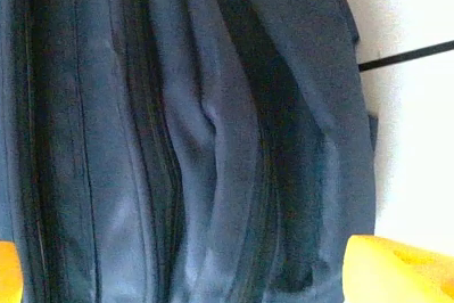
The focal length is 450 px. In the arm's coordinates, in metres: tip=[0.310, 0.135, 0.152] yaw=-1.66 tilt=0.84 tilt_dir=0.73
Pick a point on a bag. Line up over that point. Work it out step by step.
Bag: at (138, 104)
Going straight down, the gripper lands at: (339, 200)
Gap right in the image ~ -0.057 m
Gap up in the image ~ 0.037 m
Image right, in the arm's axes = (cos(yaw), sin(yaw)) = (cos(-1.66), sin(-1.66)) = (-0.089, -0.996)
Image up, in the arm's axes = (-sin(yaw), cos(yaw)) = (0.996, -0.089)
Move = gap right * image right + gap up * image up = -0.057 * (-0.089, -0.996) + 0.037 * (0.996, -0.089) = (0.042, 0.053) m
New position = tip + move = (0.310, 0.135) + (0.042, 0.053) = (0.352, 0.188) m
Length of the move = sqrt(0.042**2 + 0.053**2) = 0.068 m
Lined up to begin with (within 0.02 m)? 0.068 >= 0.02, so no
